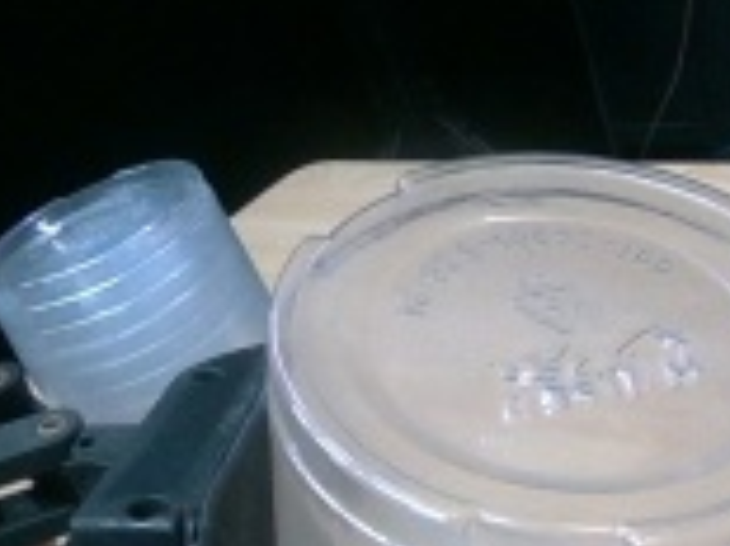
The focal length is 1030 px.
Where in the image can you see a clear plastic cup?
[548, 501]

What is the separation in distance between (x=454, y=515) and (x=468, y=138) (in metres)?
1.71

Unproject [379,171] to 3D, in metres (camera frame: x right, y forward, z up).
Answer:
(0.011, 0.707, 0.067)

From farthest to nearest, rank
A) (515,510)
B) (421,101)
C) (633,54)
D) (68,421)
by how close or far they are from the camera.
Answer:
(421,101) > (633,54) > (68,421) > (515,510)

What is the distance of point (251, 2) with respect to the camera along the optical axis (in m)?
1.51

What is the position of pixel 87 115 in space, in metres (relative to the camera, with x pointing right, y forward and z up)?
(-0.339, 1.315, 0.191)

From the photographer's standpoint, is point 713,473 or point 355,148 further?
point 355,148

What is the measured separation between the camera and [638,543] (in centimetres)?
6.9

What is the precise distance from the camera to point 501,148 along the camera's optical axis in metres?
1.80

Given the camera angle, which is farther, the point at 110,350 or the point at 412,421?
the point at 110,350

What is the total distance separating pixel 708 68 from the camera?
62.35 inches

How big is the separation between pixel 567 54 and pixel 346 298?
163.0 centimetres

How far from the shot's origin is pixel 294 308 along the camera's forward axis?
0.284ft

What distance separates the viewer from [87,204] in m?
0.23

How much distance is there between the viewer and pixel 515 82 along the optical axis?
67.86 inches

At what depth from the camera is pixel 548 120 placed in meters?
1.73

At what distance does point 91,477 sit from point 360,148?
155.0cm

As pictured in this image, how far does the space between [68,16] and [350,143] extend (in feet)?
1.71
